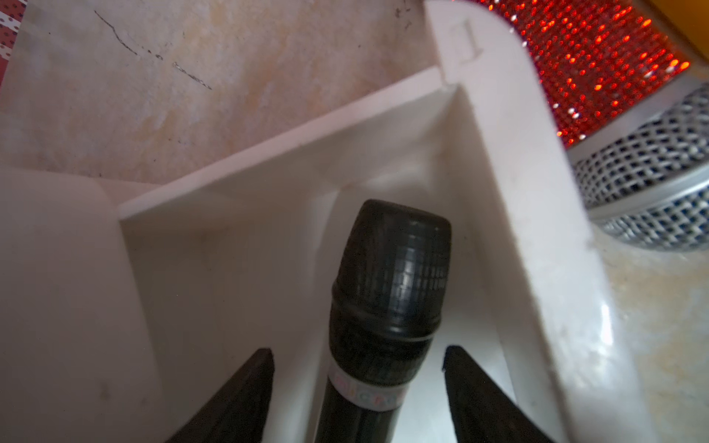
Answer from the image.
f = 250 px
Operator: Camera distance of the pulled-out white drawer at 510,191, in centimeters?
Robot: 5.6
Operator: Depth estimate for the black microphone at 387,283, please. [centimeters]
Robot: 8.2
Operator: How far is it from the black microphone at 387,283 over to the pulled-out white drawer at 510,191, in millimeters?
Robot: 44
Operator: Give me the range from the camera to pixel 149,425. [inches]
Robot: 3.0
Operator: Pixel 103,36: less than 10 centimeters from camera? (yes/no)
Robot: no
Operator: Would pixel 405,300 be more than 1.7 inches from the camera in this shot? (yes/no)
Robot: yes
